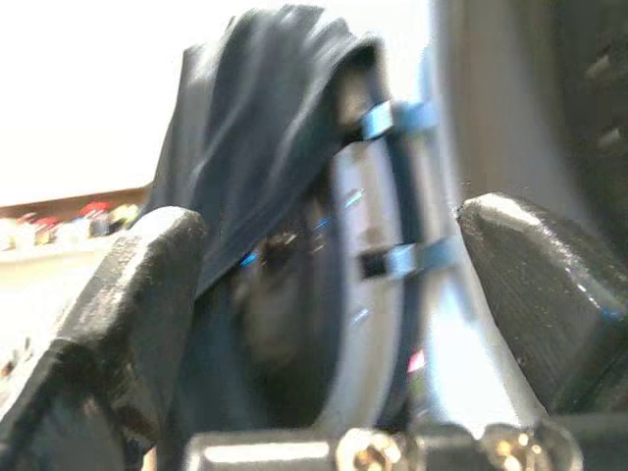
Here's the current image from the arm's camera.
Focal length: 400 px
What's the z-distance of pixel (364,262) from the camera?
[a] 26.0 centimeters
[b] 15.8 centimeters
a
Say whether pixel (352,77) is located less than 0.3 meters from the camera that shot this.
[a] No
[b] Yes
b
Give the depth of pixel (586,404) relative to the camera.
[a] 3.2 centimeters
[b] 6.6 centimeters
b
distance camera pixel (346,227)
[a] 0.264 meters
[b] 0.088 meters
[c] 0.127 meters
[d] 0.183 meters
a
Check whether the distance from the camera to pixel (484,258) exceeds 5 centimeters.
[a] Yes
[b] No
a
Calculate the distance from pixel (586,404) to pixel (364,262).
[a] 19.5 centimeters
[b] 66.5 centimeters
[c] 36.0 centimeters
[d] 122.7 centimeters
a
